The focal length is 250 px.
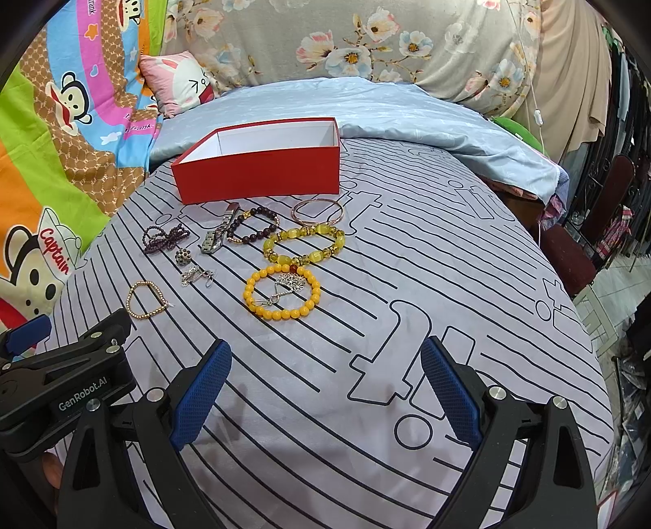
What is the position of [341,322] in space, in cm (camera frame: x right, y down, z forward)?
(1.1, 3.8, 19.3)

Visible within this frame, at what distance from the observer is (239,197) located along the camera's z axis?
1.038ft

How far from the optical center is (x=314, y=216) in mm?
286

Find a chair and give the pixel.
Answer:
(568,261)

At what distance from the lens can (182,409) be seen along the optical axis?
0.063 meters

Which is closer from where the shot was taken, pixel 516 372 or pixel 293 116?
pixel 516 372

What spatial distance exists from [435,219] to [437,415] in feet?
0.737

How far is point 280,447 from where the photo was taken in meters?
0.128

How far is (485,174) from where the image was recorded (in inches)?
19.18

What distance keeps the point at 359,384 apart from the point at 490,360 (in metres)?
0.108

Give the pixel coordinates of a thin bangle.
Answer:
(318, 211)

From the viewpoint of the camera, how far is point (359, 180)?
0.345m

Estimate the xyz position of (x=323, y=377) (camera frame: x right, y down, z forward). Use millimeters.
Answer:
(-2, 71, 162)

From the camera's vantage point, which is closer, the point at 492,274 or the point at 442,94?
the point at 492,274

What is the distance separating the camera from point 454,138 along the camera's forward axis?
1.552 ft

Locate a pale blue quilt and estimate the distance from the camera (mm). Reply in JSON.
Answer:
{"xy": [365, 110], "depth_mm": 588}

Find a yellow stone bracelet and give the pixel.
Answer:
(303, 244)

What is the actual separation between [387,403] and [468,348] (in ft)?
0.266

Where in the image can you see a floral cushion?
[365, 36]

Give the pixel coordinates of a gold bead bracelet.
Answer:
[145, 300]

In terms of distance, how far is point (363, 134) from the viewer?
1.555ft

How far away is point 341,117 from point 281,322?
504 millimetres

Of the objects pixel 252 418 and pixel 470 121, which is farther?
pixel 470 121
